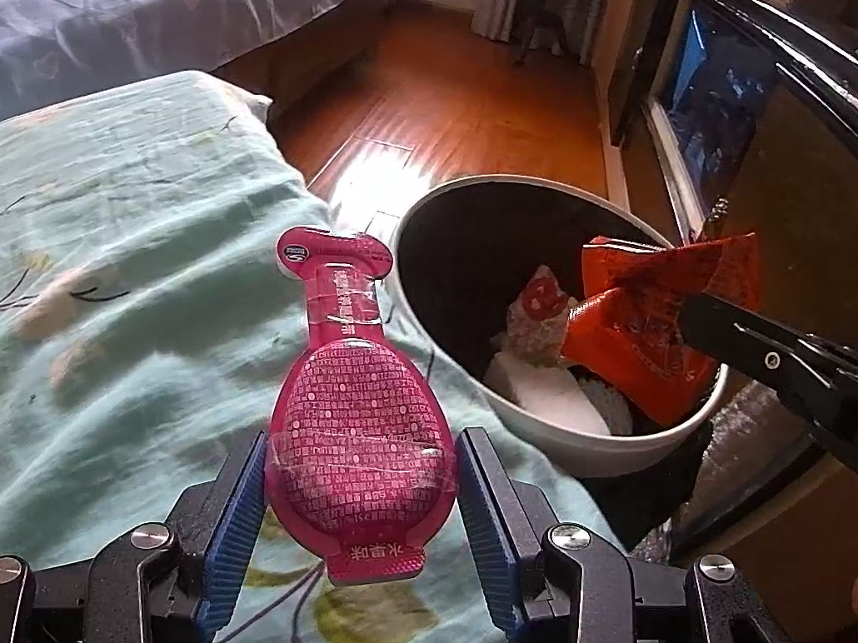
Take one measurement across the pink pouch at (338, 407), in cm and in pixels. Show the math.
Real size ≈ 3.9 cm
Edge pixels: (275, 404), (443, 413)
Size in pixels = √((443 − 275)² + (413 − 404)²) = 168 px
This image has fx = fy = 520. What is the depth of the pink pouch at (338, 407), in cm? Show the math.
Distance from the camera = focal length × real size ÷ size in pixels = 520 × 3.9 ÷ 168 = 12.1 cm
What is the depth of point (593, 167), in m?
1.32
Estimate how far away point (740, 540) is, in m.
0.31
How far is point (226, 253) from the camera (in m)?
0.21
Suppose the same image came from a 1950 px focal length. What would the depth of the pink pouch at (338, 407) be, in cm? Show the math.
Distance from the camera = focal length × real size ÷ size in pixels = 1950 × 3.9 ÷ 168 = 45.3 cm
